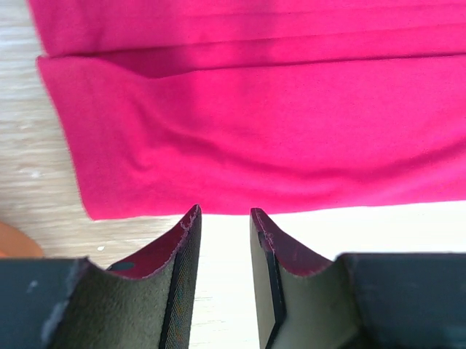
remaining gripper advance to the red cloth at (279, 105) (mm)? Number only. 61
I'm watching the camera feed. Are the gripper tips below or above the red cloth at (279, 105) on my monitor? below
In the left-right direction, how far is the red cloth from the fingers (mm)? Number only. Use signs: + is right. 31
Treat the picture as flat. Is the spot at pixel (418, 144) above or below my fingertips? above
